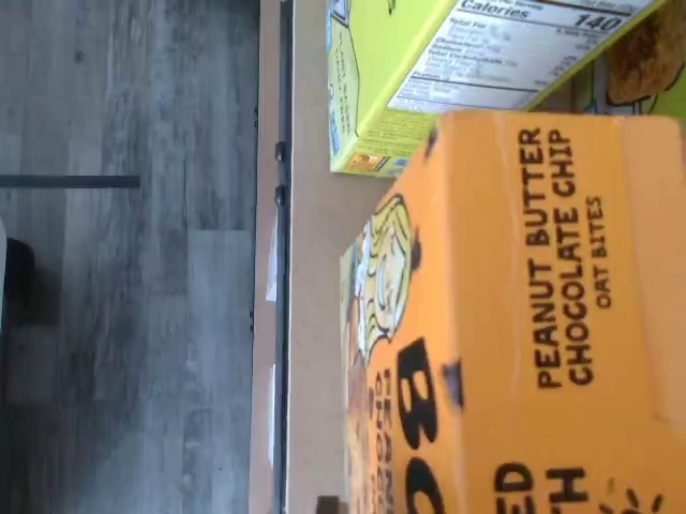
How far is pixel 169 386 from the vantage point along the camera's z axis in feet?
3.039

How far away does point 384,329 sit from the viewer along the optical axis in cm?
15.9

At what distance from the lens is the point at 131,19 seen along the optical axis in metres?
1.012

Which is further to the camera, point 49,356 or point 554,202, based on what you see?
point 49,356

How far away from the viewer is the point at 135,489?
0.896m

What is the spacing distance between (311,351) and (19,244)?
0.672 meters

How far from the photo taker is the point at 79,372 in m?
0.912

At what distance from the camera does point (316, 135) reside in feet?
0.885

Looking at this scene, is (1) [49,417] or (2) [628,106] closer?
(2) [628,106]

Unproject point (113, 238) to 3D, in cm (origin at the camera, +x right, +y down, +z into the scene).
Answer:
(-35.0, -4.5, 95.0)

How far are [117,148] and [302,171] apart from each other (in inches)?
31.24

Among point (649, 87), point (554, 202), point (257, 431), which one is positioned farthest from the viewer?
point (257, 431)

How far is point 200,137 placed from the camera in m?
0.995

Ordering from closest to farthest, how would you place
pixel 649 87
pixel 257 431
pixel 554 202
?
pixel 554 202
pixel 649 87
pixel 257 431

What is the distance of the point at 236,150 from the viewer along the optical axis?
100.0 cm

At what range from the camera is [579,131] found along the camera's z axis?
11.4 cm

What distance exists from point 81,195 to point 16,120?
0.149m

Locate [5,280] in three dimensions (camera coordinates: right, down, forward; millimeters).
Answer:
(-394, 13, 741)

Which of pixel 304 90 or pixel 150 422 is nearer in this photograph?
pixel 304 90

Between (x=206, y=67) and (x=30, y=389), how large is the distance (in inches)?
21.23

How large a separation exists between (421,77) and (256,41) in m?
0.926

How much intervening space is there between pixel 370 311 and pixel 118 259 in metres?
0.841

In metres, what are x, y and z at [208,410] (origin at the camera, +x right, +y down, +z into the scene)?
(-0.206, 0.203, 0.928)
